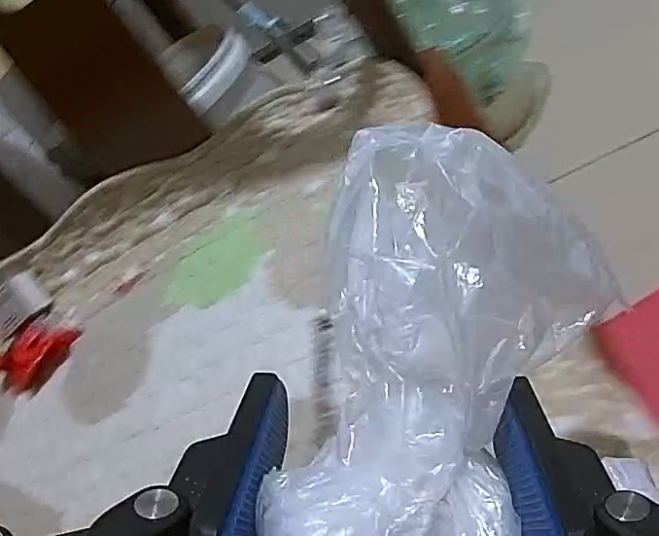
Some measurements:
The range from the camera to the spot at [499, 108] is 35.0 inches.
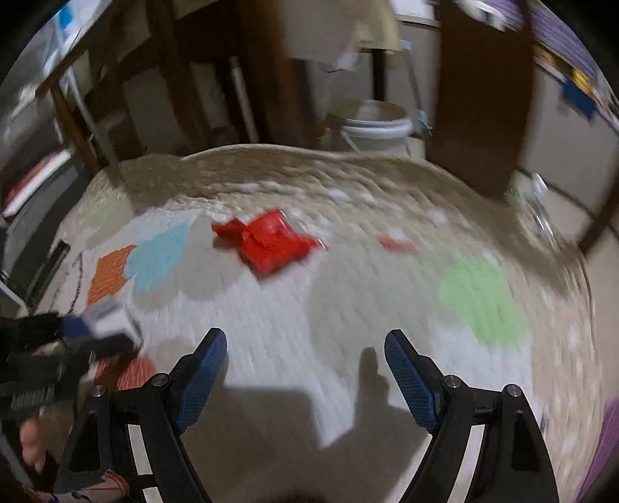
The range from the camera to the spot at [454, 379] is 2.6 inches.
